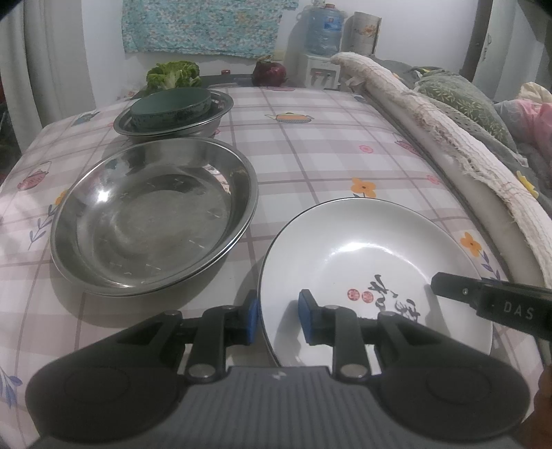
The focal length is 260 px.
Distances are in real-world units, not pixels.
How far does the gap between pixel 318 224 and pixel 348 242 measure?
0.032 metres

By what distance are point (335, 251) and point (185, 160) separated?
0.603 feet

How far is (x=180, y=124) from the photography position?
0.908 ft

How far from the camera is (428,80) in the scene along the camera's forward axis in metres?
0.474

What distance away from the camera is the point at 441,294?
17.2 centimetres

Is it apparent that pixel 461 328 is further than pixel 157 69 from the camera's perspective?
No

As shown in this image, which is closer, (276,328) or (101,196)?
(276,328)

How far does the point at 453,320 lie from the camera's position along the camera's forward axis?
6.48 inches

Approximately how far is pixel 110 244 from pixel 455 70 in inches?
119.84

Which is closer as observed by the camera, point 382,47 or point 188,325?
point 188,325

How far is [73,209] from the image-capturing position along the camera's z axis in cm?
19.4

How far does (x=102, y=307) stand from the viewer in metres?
0.163

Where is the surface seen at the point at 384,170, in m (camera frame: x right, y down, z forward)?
(0.143, -0.089, 0.318)

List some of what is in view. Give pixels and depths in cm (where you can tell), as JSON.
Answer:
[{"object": "red cabbage", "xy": [269, 73], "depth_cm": 59.9}, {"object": "water dispenser", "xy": [323, 38]}, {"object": "green bowl", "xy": [171, 105]}, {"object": "checked floral cloth", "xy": [328, 145], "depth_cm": 34.5}, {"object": "steel bowl", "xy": [221, 104], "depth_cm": 32.3}, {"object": "white plate", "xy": [373, 263], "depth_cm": 20.4}]

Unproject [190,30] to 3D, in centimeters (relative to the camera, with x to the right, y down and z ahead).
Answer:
(-67.4, -158.6, 142.9)

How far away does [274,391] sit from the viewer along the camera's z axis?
53 millimetres

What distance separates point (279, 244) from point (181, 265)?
82 millimetres

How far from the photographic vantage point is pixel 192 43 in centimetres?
151.0
